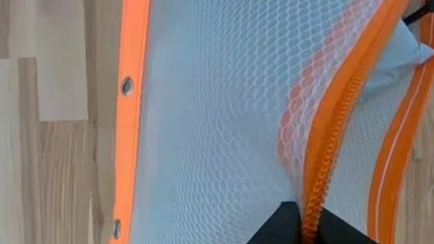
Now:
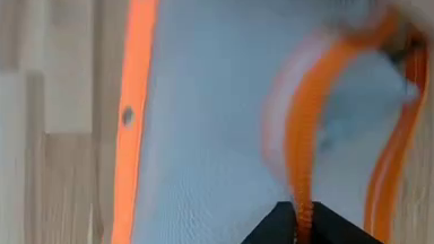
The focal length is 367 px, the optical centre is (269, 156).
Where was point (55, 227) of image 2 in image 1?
[55, 219]
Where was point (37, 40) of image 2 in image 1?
[27, 24]
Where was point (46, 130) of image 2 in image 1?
[41, 118]
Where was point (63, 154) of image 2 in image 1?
[59, 143]
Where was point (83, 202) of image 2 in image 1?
[81, 193]
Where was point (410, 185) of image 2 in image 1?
[424, 168]
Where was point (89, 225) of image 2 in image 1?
[89, 216]
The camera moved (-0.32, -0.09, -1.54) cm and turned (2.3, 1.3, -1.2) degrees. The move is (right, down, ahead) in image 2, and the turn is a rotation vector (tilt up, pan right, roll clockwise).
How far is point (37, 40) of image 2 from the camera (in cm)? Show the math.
Same point in image 1: (27, 24)
Lens distortion: small
Without the rotation = (27, 24) rotated by (-2.3, -1.3, 1.2) degrees = (21, 33)
Shift in x = 21 - 37 = -16 px
Pixels from centre = 21 - 269 = -248 px
Depth = (focal length * move right - pixels from centre * move ahead) / shift = (367 * (-0.32) - (-248) * (-1.54)) / (-16) = (-117.44 - 381.92) / (-16) = -499.36 / (-16) = 31.2 cm
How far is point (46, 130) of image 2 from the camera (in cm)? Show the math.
Same point in image 1: (41, 118)
Lens distortion: small
Without the rotation = (41, 118) rotated by (-2.3, -1.3, 1.2) degrees = (31, 127)
Shift in x = 31 - 46 = -15 px
Pixels from centre = 31 - 269 = -238 px
Depth = (focal length * move right - pixels from centre * move ahead) / shift = (367 * (-0.32) - (-238) * (-1.54)) / (-15) = (-117.44 - 366.52) / (-15) = -483.96 / (-15) = 32.3 cm
